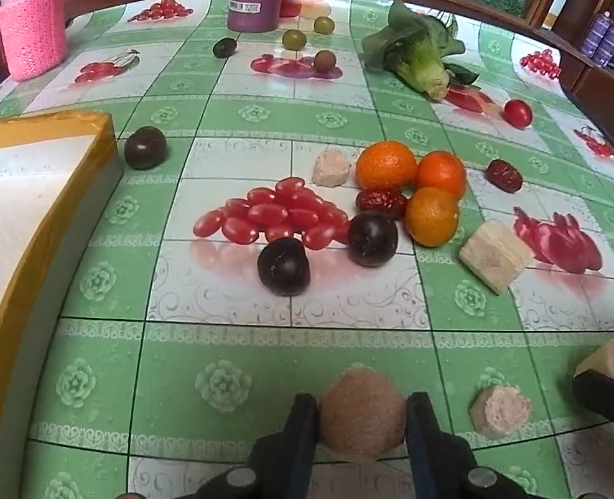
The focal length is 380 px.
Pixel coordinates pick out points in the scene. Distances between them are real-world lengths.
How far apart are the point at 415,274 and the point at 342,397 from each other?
0.10 meters

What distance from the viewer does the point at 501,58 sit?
476 millimetres

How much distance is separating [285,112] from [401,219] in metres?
0.13

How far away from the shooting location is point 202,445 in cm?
12.8

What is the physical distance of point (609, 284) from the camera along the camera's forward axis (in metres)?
0.22

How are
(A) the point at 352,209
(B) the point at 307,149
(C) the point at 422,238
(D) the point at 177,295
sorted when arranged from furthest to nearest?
1. (B) the point at 307,149
2. (A) the point at 352,209
3. (C) the point at 422,238
4. (D) the point at 177,295

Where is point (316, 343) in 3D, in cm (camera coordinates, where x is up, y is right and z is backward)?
(-4.1, 0.4, -16.3)

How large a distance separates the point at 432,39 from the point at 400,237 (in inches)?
9.72

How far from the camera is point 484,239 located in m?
0.18

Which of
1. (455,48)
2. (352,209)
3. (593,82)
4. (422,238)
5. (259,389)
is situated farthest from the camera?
(593,82)

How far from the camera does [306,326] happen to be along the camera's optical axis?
16.8cm

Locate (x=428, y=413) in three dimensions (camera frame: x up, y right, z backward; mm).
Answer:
(-45, 33, -95)

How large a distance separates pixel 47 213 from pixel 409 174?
185 mm

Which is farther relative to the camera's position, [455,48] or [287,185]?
[455,48]

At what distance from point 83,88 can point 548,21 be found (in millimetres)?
1615

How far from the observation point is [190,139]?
247mm

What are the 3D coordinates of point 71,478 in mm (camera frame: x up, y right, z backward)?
(-83, -98, -110)

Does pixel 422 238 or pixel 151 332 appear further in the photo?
pixel 422 238

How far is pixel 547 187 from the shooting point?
279mm

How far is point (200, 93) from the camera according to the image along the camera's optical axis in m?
0.29

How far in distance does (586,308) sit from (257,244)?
0.21m

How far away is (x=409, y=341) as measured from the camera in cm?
16.9

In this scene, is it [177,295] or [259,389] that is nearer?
[259,389]
